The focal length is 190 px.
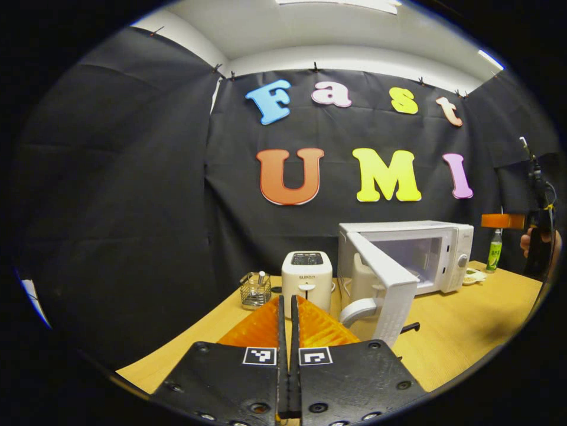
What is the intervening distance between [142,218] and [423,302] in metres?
0.942

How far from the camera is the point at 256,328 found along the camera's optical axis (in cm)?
9.2

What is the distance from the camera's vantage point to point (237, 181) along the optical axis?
0.806m

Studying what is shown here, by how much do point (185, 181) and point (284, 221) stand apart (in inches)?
18.00

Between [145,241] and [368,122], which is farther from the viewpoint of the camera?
[368,122]

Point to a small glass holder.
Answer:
(255, 290)

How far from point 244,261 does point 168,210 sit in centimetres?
41.4

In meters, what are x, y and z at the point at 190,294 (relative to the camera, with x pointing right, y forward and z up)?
(-0.398, 0.659, -0.389)

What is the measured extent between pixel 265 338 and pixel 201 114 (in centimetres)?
97.0

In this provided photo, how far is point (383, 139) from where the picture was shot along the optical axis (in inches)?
30.65

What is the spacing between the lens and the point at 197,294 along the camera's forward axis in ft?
2.269

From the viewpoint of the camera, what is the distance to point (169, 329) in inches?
20.89

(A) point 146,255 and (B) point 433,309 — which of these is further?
(A) point 146,255

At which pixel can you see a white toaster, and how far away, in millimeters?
(306, 277), 362 millimeters

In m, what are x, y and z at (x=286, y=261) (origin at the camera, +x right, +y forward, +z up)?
(0.006, 0.461, -0.138)

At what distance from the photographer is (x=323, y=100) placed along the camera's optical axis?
824 mm

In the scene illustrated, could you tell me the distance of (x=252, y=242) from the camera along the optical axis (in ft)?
2.606

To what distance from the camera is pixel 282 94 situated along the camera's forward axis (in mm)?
832

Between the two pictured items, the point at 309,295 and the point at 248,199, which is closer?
the point at 309,295
